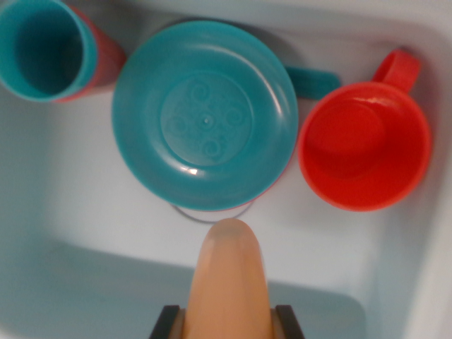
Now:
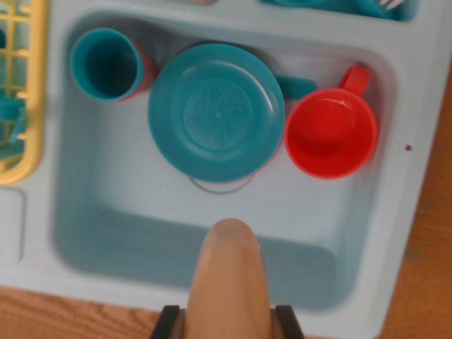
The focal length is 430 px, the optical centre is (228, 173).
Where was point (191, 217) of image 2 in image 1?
[177, 252]
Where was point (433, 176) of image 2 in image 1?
out of view
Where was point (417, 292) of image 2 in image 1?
out of view
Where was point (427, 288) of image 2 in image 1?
out of view
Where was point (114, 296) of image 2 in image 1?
out of view
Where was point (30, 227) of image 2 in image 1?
out of view
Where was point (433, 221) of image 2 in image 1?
out of view
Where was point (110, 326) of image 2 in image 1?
out of view
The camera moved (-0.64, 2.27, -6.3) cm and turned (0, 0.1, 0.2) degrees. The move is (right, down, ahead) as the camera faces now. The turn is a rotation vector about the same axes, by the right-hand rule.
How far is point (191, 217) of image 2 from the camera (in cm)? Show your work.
Same point in image 1: (177, 252)
Lens distortion: small
Without the rotation = (177, 252) rotated by (0, -0.1, -0.2) degrees = (177, 252)
Shift in y = 252 - 217 = 35 px
Pixels from centre = 252 - 173 = 79 px
Depth = (focal length · move down - pixels from centre · move ahead) / shift = (430 · 2.27 - 79 · (-6.3)) / 35 = (976.1 - (-497.7)) / 35 = 1473.8 / 35 = 42.1 cm
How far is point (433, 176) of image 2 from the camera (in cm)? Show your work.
Same point in image 1: out of view, so can't triangulate
Depth ≈ 39.7 cm
